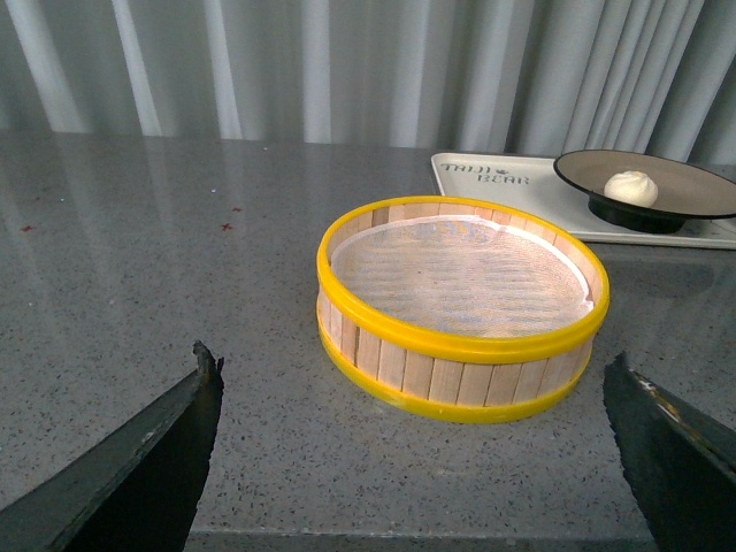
- Imagine wiping the image blank with a sideways stroke beginning at the left border. Does the cream-white bun vanish ahead of the centre point?
- No
- If a lid made to fit the cream-white bun were put over the round yellow-rimmed wooden steamer basket located at (430, 373), would it be too small?
- Yes
- Suppose a gap were cut just big enough for the cream-white bun to drop through. Could the round yellow-rimmed wooden steamer basket located at (430, 373) be dropped through it?
- No
- If the photo were mistakenly rotated 180 degrees and then flipped top-to-bottom, which side of centre would the cream-white bun be on, left or right?
- Left
